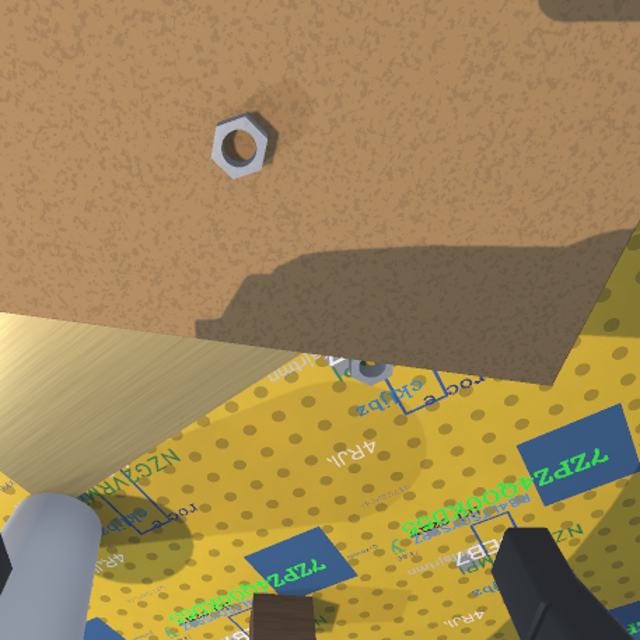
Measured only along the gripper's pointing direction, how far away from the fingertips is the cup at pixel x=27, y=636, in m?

Approximately 0.072 m.

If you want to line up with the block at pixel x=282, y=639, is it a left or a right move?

Right.

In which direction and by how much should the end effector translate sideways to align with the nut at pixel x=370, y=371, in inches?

2.2 in right.

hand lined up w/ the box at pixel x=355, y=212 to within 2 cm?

Nope.

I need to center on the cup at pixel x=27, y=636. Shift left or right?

Left.

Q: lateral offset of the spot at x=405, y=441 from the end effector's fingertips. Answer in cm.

8.0 cm right.

